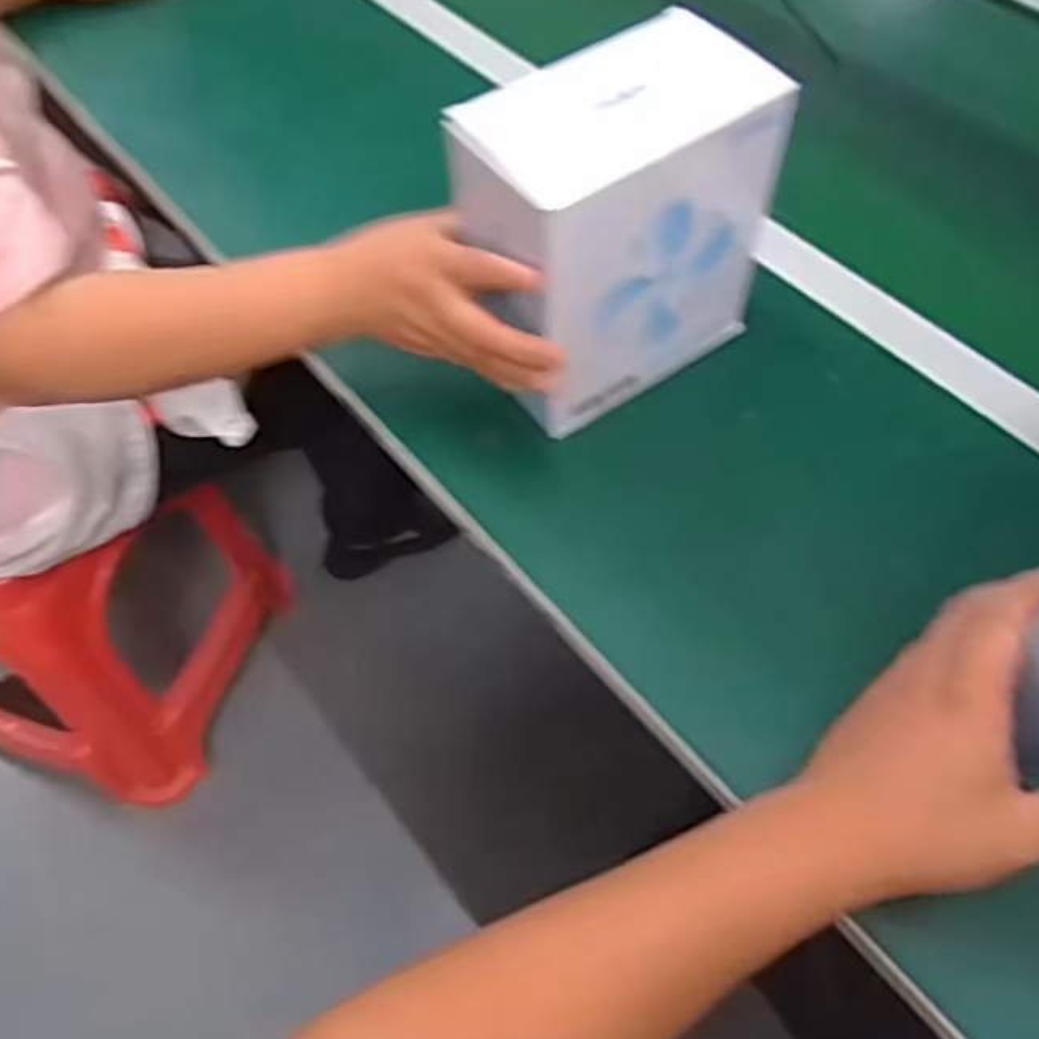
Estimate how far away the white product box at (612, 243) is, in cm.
55.7
